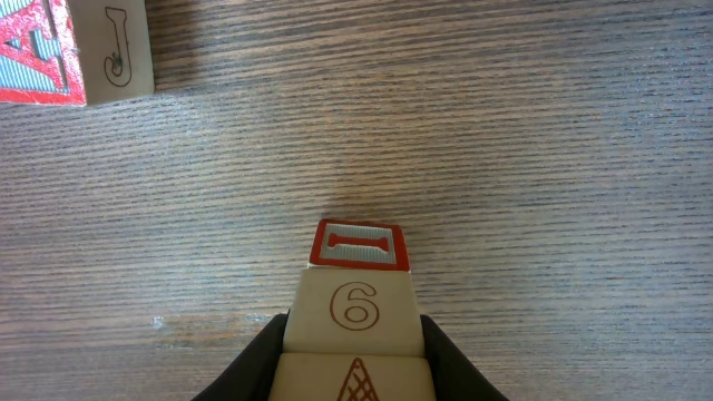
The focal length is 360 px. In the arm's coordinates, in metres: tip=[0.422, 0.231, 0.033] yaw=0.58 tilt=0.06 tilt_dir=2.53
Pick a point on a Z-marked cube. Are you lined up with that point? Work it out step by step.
Z-marked cube: at (75, 49)
Spot straight below the gripper: (356, 248)
Error right in the picture ≈ -0.065 m
Error up in the picture ≈ 0.068 m
Picture right, in the arm's axes = (cos(yaw), sin(yaw)) = (cos(0.58), sin(0.58)) = (0.836, 0.548)
Picture up, in the arm's axes = (-sin(yaw), cos(yaw)) = (-0.548, 0.836)
Move = error right * picture right + error up * picture up = -0.065 * (0.836, 0.548) + 0.068 * (-0.548, 0.836) = (-0.092, 0.021) m
Goal = tip + move = (0.422, 0.231) + (-0.092, 0.021) = (0.330, 0.252) m
Distance to move = sqrt((-0.092)^2 + 0.021^2) = 0.094 m
Lined up (within 0.02 m)? 0.094 >= 0.02, so no
